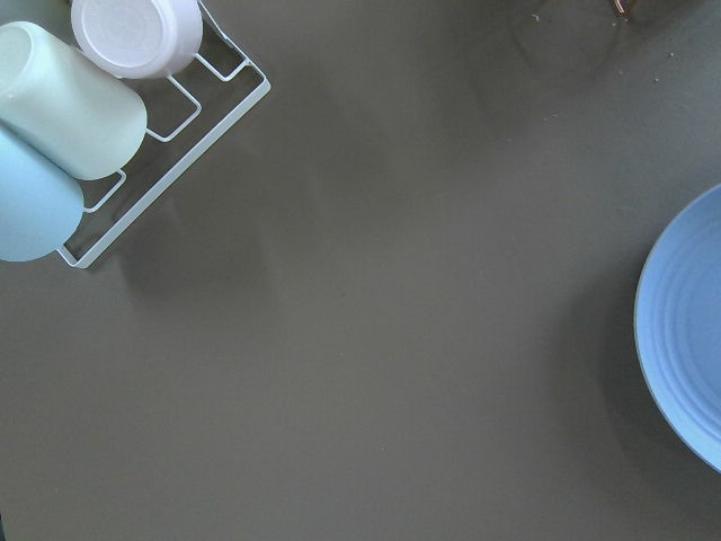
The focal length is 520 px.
how about point (174,397), is it farther than 0.73 m from the camera
A) Yes
B) No

B

Camera-to-point (612,73) range?
A) 0.13 m
B) 0.41 m
C) 0.28 m
D) 0.19 m

B

Quick sanity check: point (359,233) more than 0.2 m out from the camera?
A) No
B) Yes

B

How much distance separates the camera from point (156,414)?
A) 0.22 m
B) 0.42 m

B

For this image, determine the depth of point (638,117).
A) 1.30 m
B) 0.72 m
C) 2.33 m
D) 0.40 m

D

How far does point (195,224) lie from the point of view of this shot?
A) 0.44 m
B) 0.10 m
C) 0.92 m
D) 0.21 m

A

Give me the depth of point (255,516).
A) 0.87 m
B) 0.40 m
C) 0.18 m
D) 0.08 m

B

